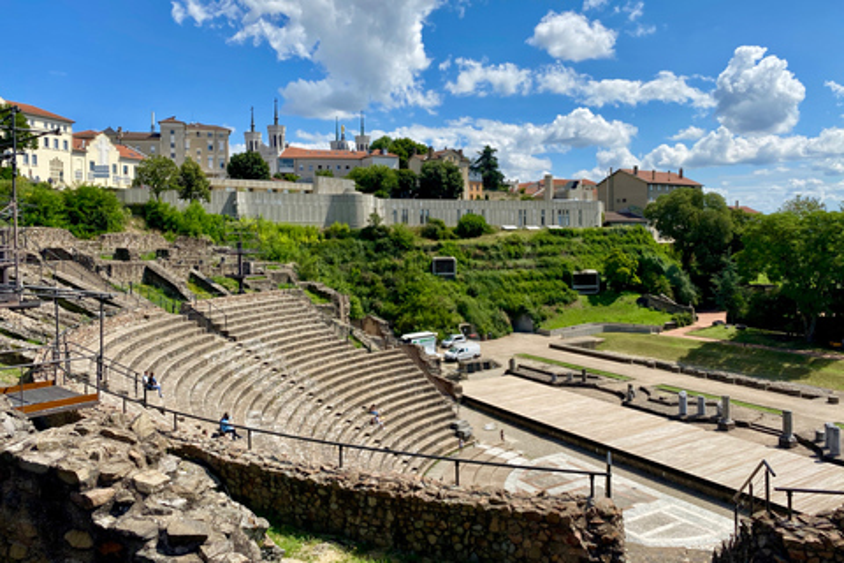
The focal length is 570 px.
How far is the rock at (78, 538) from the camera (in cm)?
694.9
